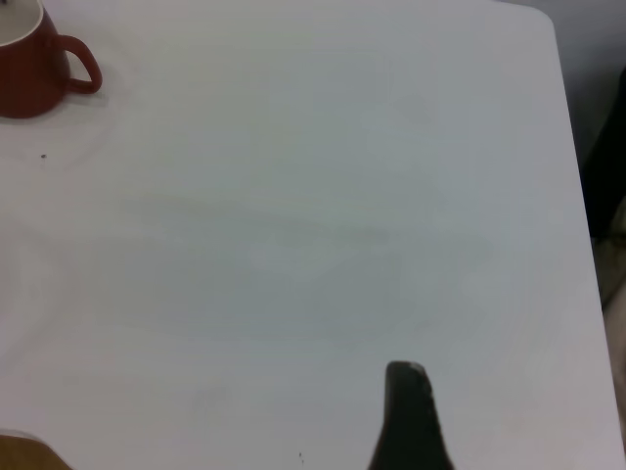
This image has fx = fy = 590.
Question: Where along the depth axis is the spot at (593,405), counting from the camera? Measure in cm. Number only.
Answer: 44.7

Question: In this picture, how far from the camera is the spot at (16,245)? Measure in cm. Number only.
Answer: 46.9

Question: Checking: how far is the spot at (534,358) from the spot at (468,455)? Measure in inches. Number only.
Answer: 3.8

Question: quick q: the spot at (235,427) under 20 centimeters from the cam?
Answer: No

